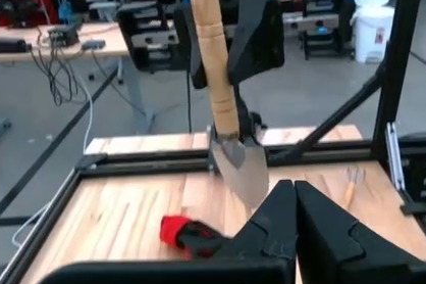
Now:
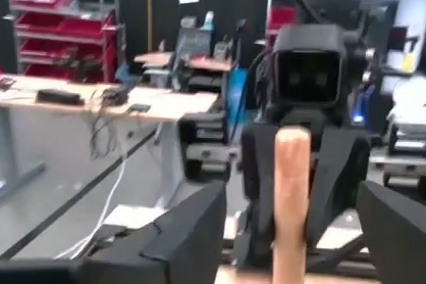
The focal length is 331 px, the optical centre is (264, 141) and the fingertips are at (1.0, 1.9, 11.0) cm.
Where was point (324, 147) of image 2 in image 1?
[241, 12]
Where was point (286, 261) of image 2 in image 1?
[218, 98]
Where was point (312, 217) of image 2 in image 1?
[232, 65]
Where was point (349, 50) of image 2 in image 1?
out of view
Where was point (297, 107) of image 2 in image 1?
out of view
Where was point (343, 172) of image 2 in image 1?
[258, 28]
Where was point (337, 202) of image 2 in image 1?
[260, 60]
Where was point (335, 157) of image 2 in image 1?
[250, 19]
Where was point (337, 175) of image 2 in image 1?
[253, 30]
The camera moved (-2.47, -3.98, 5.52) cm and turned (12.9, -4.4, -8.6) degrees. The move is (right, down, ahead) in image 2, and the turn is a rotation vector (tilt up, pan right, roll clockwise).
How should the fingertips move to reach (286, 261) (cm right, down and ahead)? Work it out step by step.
Same point in image 1: (218, 98)
Lens distortion: small
With the camera's turn undone = (218, 98) rotated by (-12.9, 4.4, 8.6) degrees = (245, 168)
Disparity in y = 168 - 261 = -93 px
Pixels from centre = 168 - 141 = 27 px
Depth = (focal length * move down - pixels from centre * move ahead) / disparity = (331 * (-3.98) - 27 * 5.52) / (-93) = (-1317.38 - 149.04) / (-93) = -1466.42 / (-93) = 15.8 cm
Right of the camera = (x - centre x) * depth / focal length = (286 - 264) * 15.8 / 331 = 1.1 cm
Down from the camera = (y - centre y) * depth / focal length = (261 - 141) * 15.8 / 331 = 5.7 cm
Offset = (right, down, depth) - fingertips = (1.1, 5.7, 15.8) - (1.0, 1.9, 11.0) = (0.1, 3.8, 4.8) cm
Would the fingertips close on that exact spot? no
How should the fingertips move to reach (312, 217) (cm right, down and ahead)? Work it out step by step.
Same point in image 1: (232, 65)
Lens distortion: small
With the camera's turn undone = (232, 65) rotated by (-12.9, 4.4, 8.6) degrees = (264, 139)
Disparity in y = 139 - 217 = -78 px
Pixels from centre = 139 - 141 = -2 px
Depth = (focal length * move down - pixels from centre * move ahead) / disparity = (331 * (-3.98) - (-2) * 5.52) / (-78) = (-1317.38 - (-11.04)) / (-78) = -1306.34 / (-78) = 16.7 cm
Right of the camera = (x - centre x) * depth / focal length = (312 - 264) * 16.7 / 331 = 2.4 cm
Down from the camera = (y - centre y) * depth / focal length = (217 - 141) * 16.7 / 331 = 3.8 cm
Offset = (right, down, depth) - fingertips = (2.4, 3.8, 16.7) - (1.0, 1.9, 11.0) = (1.4, 1.9, 5.7) cm
Would the fingertips close on that exact spot? no
